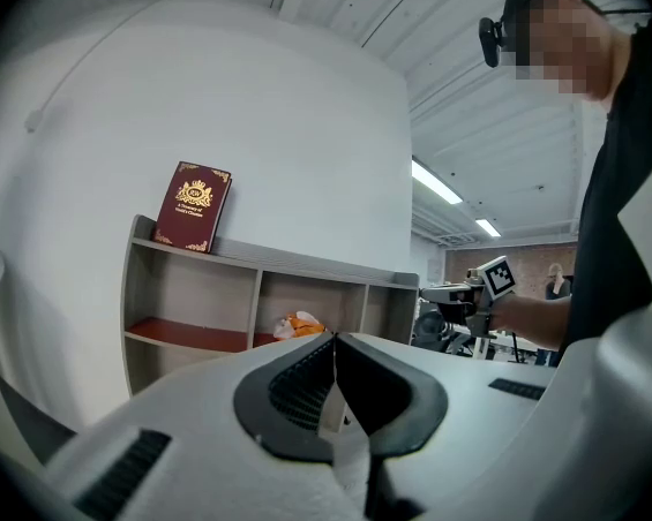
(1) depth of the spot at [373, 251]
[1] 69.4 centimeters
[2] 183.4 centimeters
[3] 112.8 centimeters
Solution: 1
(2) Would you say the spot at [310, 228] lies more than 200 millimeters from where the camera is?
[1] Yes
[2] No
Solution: 1
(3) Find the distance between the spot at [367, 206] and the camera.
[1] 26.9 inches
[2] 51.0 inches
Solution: 1
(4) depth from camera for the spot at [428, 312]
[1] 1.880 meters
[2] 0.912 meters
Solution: 2
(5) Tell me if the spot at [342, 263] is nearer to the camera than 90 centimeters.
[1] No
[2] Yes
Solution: 2
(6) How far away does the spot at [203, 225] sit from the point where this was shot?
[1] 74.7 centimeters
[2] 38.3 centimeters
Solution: 2
